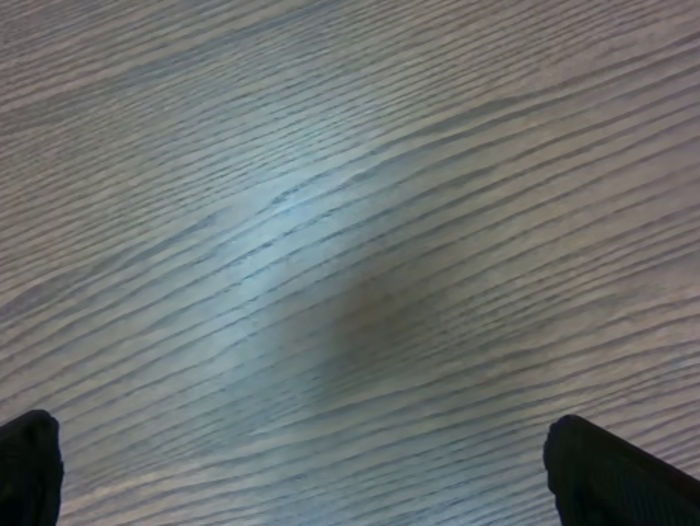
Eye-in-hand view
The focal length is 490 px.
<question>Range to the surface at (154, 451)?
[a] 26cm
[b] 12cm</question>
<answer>a</answer>
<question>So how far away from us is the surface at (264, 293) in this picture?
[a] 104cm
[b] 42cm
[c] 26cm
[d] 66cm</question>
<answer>c</answer>
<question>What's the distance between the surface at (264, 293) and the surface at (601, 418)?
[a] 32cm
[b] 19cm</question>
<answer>b</answer>
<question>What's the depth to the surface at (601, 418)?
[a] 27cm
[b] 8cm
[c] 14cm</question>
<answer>a</answer>
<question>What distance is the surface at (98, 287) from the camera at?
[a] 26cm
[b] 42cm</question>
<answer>a</answer>
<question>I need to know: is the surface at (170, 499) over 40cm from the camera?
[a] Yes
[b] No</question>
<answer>b</answer>
